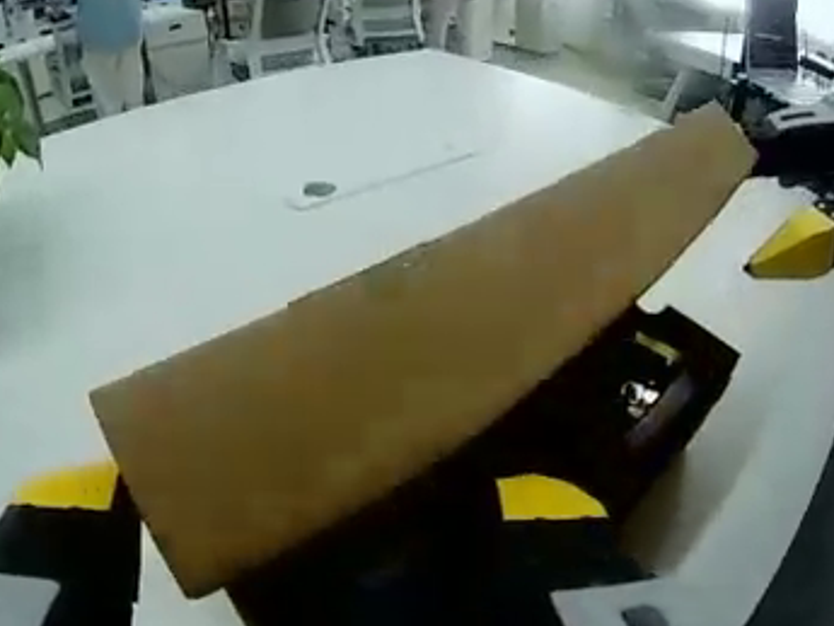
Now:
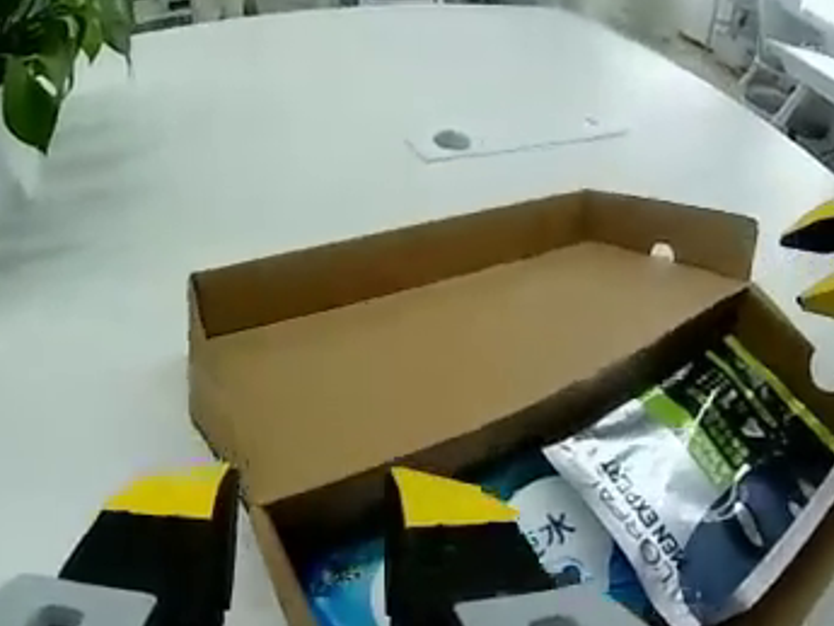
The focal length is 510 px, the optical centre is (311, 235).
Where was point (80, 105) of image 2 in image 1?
[6, 204]
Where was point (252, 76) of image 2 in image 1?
[149, 161]
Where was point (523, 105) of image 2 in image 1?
[387, 146]
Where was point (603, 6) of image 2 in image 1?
[488, 34]
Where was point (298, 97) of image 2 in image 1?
[190, 175]
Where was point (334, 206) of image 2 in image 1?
[225, 259]
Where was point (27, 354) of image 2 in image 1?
out of view
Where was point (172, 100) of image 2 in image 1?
[83, 192]
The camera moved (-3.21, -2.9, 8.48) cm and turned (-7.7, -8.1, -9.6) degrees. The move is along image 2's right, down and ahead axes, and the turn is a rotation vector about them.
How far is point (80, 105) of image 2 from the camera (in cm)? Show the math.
Same point in image 1: (6, 204)
Lens distortion: too large to triangulate
Estimated depth ≈ 62.9 cm
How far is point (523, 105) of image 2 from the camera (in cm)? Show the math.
Same point in image 1: (387, 146)
Lens distortion: too large to triangulate
Estimated depth ≈ 59.3 cm
